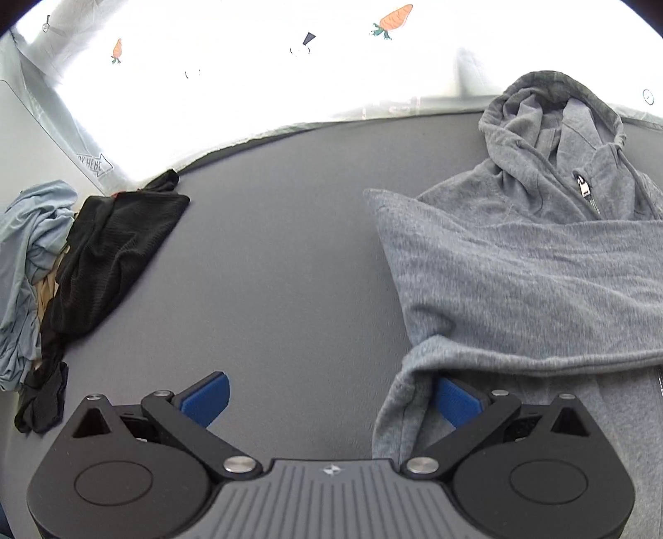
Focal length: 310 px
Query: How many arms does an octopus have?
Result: Eight
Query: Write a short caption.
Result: Robot gripper facing a grey zip-up hoodie
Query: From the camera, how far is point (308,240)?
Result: I'd say 27.7 centimetres.
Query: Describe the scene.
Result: A gripper with two blue-tipped fingers is over a grey surface, with a grey zippered hoodie on the right. Black and light blue clothes are piled on the left. Behind them is a bright white sheet with small printed pictures, including orange carrots.
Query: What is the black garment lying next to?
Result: The black garment is next to a light blue piece of clothing.
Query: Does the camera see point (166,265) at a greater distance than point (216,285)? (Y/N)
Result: Y.
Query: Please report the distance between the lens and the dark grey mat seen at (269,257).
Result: Around 28.0 centimetres.
